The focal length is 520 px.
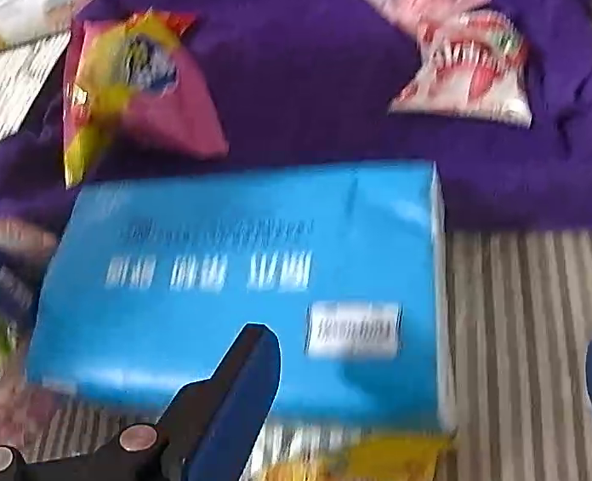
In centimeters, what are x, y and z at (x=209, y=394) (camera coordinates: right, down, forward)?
(-1.7, 2.8, 9.2)

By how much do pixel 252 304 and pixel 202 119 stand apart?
0.471ft

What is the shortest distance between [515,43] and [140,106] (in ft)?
0.63

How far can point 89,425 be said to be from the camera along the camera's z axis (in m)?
0.22

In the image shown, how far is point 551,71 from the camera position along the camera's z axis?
0.21 m

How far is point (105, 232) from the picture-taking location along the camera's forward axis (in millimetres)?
193

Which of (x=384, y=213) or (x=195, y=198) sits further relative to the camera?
(x=195, y=198)

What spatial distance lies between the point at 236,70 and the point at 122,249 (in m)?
0.16

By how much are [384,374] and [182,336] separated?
64mm

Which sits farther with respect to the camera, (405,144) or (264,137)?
(264,137)

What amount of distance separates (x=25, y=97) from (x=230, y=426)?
398 millimetres

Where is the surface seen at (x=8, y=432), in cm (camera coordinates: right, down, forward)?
(-11.6, 7.4, 17.3)

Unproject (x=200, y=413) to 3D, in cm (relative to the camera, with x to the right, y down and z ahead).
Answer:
(-1.8, 3.0, 8.7)

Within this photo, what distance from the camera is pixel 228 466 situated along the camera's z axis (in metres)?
0.09

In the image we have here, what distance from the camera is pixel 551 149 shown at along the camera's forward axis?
207 millimetres

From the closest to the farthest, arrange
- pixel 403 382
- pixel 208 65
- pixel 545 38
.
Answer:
pixel 403 382
pixel 545 38
pixel 208 65

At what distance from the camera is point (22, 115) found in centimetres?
37.5

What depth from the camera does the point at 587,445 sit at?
0.516ft

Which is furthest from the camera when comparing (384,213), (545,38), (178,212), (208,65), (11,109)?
(11,109)

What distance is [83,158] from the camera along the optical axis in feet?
0.90

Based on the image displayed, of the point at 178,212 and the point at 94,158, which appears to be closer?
the point at 178,212

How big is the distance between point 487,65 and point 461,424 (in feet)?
0.54

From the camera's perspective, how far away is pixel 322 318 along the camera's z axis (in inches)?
5.94
